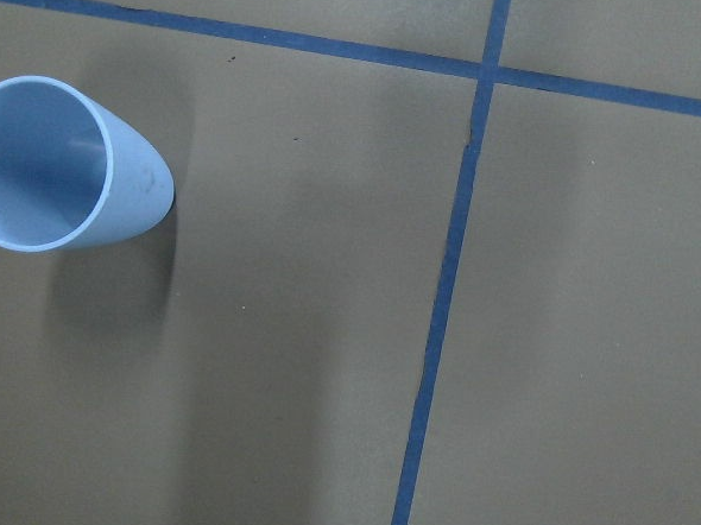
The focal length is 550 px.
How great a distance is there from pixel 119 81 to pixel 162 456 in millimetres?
242

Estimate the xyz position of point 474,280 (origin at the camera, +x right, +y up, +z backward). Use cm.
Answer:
(7.7, -1.1, -33.9)

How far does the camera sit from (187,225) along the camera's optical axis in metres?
0.35

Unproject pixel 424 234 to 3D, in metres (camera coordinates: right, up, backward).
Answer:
(0.046, 0.017, -0.340)

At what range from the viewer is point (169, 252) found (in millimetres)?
350

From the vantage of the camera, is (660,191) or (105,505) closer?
(660,191)

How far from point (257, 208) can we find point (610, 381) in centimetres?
24.2

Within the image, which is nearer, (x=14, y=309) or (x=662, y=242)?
(x=662, y=242)

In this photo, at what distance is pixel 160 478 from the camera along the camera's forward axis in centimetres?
35.2

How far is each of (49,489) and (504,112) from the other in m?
0.38

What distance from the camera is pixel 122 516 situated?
1.159 ft

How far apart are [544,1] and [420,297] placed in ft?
0.64

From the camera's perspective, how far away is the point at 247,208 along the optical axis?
1.138ft

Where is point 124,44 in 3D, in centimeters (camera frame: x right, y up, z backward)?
(-14.4, 13.9, -35.1)

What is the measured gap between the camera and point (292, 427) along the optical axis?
346 mm

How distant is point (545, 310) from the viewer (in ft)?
1.10

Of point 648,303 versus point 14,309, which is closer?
point 648,303

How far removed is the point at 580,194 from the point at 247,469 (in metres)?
0.27

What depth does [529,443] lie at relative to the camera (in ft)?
1.11

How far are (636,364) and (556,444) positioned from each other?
0.226 feet

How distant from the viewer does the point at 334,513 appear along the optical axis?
0.34m
